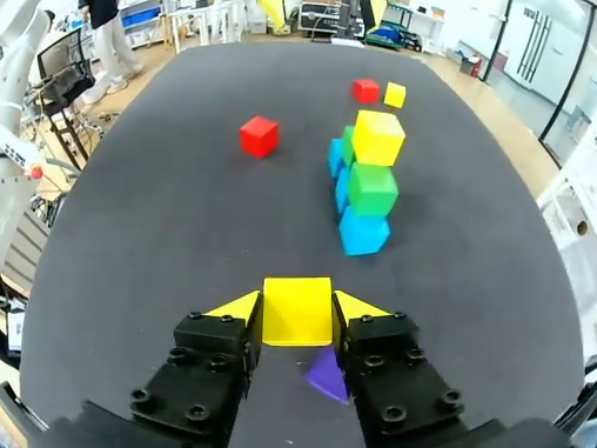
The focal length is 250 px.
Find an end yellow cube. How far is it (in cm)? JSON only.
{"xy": [296, 301], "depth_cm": 10.3}
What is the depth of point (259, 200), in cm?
23.0
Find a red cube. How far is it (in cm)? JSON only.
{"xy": [257, 135], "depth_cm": 24.4}
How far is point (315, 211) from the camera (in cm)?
22.7
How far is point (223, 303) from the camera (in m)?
0.167
